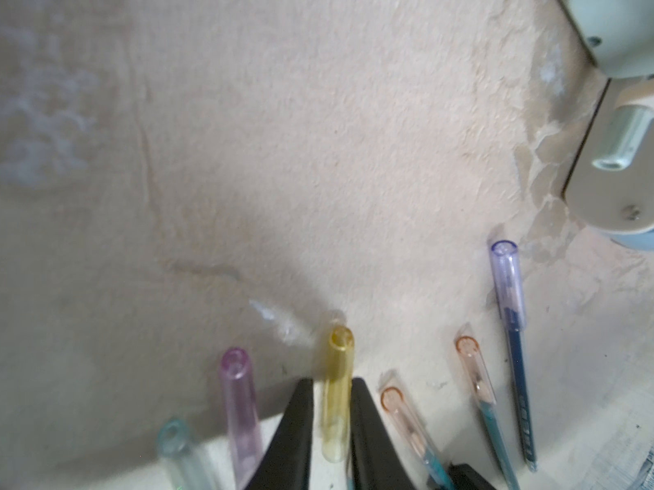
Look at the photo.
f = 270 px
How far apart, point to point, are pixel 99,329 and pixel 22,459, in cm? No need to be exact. Around 3 centimetres, point to point.
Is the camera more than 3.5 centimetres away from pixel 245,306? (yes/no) Yes
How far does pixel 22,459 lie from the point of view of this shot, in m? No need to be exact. Around 0.07 metres.
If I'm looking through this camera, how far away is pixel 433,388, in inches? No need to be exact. I'd say 5 inches.
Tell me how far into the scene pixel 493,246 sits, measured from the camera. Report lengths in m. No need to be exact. Its depth is about 0.11 metres.
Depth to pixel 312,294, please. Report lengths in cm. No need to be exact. Roughly 9 centimetres from the viewpoint.
